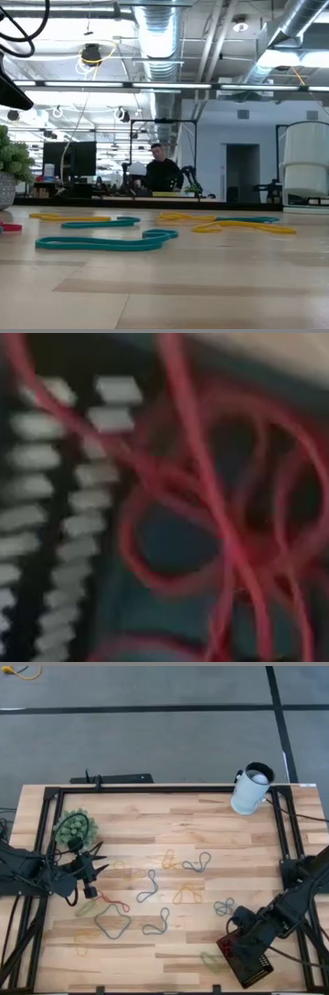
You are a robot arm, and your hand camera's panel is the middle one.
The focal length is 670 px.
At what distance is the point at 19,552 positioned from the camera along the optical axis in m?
0.151

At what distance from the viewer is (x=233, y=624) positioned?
0.567 ft

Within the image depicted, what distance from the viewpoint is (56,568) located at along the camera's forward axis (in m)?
0.165

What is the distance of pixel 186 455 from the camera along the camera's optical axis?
6.51 inches

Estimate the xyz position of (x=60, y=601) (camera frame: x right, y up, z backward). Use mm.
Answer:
(-26, -27, -172)

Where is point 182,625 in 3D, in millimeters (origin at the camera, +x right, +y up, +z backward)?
(5, -35, -179)

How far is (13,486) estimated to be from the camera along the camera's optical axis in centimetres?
14.1

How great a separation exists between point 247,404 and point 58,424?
0.044 meters

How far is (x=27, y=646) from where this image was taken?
0.553ft

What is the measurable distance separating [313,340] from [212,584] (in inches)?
2.54

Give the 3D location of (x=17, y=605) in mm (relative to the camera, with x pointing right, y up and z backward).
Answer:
(-34, -26, -159)

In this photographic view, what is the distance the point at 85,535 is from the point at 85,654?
1.66 inches

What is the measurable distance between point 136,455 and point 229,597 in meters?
0.043

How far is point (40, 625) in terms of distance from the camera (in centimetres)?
16.9

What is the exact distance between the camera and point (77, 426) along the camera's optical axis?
0.481ft

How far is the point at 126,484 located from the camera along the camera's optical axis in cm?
17.2
